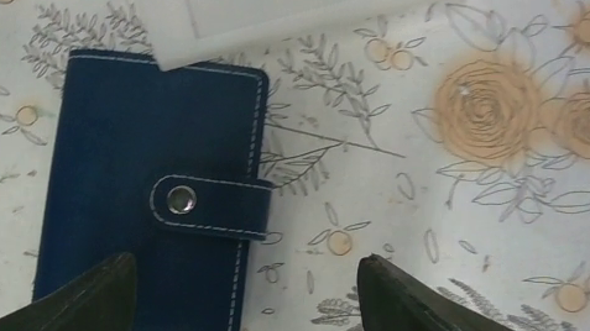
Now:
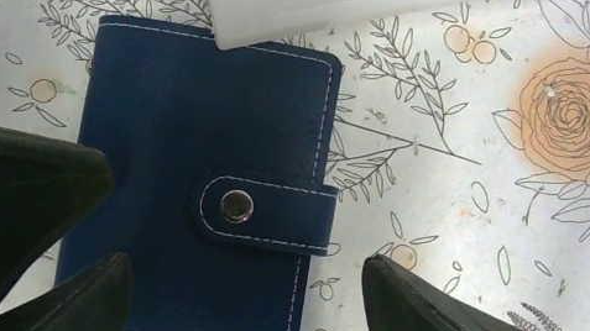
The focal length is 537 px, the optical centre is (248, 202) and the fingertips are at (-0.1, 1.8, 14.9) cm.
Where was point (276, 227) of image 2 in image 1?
[217, 216]
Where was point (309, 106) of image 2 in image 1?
[242, 114]
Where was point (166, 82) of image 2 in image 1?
[120, 101]
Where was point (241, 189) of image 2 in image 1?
[185, 185]
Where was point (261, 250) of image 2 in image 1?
[205, 236]
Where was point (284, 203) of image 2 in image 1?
[223, 196]
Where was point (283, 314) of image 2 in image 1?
[228, 292]
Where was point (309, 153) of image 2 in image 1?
[245, 153]
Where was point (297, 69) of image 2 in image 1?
[230, 84]
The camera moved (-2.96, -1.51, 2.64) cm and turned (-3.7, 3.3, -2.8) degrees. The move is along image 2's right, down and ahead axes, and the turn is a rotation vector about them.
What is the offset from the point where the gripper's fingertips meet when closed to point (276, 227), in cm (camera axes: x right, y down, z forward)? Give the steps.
Match in image 1: (217, 216)
Lens distortion: small
Corrected for the turn = (217, 216) rotated by (3.7, -3.3, 2.8) degrees = (186, 179)
Disparity in x = 186 - 276 = -90 px
Pixels from centre = 186 - 248 = -62 px
Depth = (focal length · move right - pixels from centre · move ahead) / disparity = (537 · (-2.96) - (-62) · 2.64) / (-90) = (-1589.52 - (-163.68)) / (-90) = -1425.84 / (-90) = 15.8 cm
Right of the camera = (x - centre x) · depth / focal length = (276 - 248) · 15.8 / 537 = 0.8 cm
Down from the camera = (y - centre y) · depth / focal length = (227 - 202) · 15.8 / 537 = 0.7 cm
Offset = (right, down, depth) - fingertips = (0.8, 0.7, 15.8) - (-0.1, 1.8, 14.9) = (0.9, -1.1, 0.9) cm
Would closing now pinch that exact spot? maybe
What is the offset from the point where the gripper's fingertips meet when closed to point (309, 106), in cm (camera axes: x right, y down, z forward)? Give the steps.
Match in image 1: (242, 114)
Lens distortion: small
Corrected for the turn = (242, 114) rotated by (3.7, -3.3, 2.8) degrees = (216, 77)
Disparity in x = 216 - 309 = -93 px
Pixels from centre = 216 - 248 = -32 px
Depth = (focal length · move right - pixels from centre · move ahead) / disparity = (537 · (-2.96) - (-32) · 2.64) / (-93) = (-1589.52 - (-84.48)) / (-93) = -1505.04 / (-93) = 16.2 cm
Right of the camera = (x - centre x) · depth / focal length = (309 - 248) · 16.2 / 537 = 1.8 cm
Down from the camera = (y - centre y) · depth / focal length = (106 - 202) · 16.2 / 537 = -2.9 cm
Offset = (right, down, depth) - fingertips = (1.8, -2.9, 16.2) - (-0.1, 1.8, 14.9) = (1.9, -4.7, 1.3) cm
Would closing now pinch that exact spot? no
